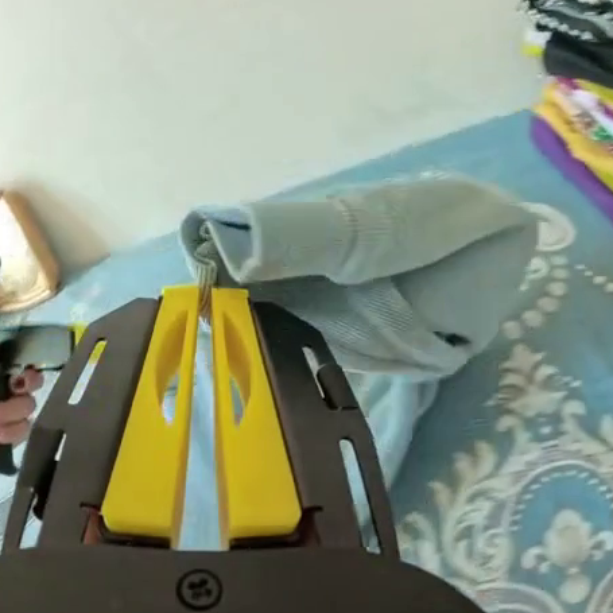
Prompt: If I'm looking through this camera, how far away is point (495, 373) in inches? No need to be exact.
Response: 13 inches

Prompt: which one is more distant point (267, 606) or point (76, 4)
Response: point (76, 4)

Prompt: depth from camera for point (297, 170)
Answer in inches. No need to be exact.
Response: 31 inches

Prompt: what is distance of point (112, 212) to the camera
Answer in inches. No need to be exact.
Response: 36 inches

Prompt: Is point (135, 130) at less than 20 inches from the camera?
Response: no

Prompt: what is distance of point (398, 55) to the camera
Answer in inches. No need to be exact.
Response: 25 inches

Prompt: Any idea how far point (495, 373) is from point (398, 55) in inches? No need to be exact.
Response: 24 inches

